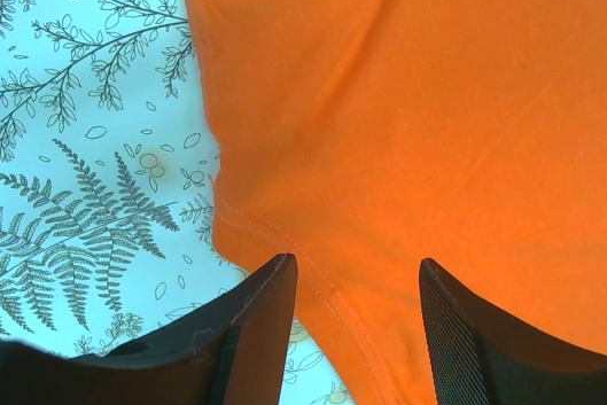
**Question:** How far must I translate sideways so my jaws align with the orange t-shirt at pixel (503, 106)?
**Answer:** 8 centimetres to the right.

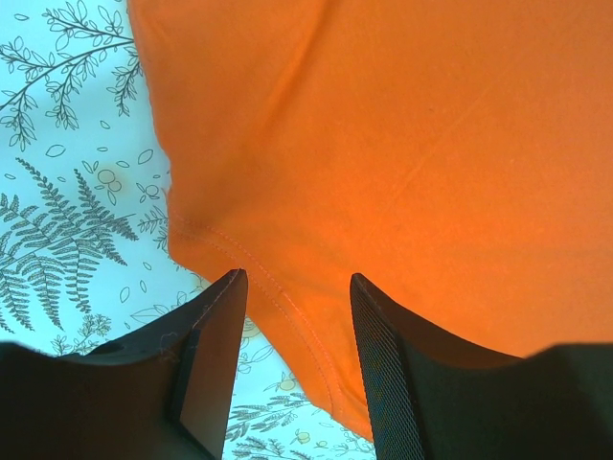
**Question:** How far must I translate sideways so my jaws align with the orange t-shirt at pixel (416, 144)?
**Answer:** 7 centimetres to the right.

